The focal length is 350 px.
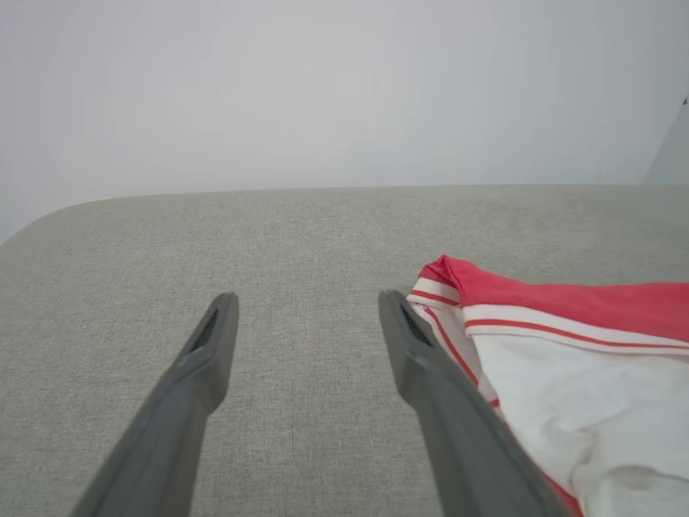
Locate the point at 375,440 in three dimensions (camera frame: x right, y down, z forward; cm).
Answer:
(1.6, 9.7, 19.1)

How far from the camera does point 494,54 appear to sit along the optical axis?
22.11 inches

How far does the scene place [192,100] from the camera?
21.03 inches

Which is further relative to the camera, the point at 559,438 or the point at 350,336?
the point at 350,336

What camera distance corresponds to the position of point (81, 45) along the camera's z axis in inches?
18.26

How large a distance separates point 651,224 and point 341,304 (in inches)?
13.72

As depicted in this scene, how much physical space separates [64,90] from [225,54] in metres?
0.26

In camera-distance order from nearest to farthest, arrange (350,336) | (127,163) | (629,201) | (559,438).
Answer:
(559,438), (350,336), (629,201), (127,163)

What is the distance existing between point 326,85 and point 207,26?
19.2 cm

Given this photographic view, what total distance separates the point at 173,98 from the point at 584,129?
0.71 metres

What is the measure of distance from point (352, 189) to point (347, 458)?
346 millimetres

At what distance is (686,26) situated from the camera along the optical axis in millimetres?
574

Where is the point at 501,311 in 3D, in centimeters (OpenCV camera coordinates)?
(8.9, 3.0, 21.1)

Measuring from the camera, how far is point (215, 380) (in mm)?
80

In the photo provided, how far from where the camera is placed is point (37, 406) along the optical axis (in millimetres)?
196

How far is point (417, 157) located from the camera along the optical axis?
2.114 ft

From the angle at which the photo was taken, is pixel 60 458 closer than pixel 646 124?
Yes

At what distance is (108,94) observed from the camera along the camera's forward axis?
1.665 ft

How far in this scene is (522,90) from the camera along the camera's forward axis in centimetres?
60.0

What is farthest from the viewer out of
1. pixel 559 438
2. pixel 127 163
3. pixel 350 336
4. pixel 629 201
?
pixel 127 163

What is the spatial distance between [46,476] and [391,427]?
18.4 centimetres

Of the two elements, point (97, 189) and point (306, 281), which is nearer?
point (306, 281)

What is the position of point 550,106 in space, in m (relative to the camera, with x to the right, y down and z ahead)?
(0.353, -0.262, 0.623)
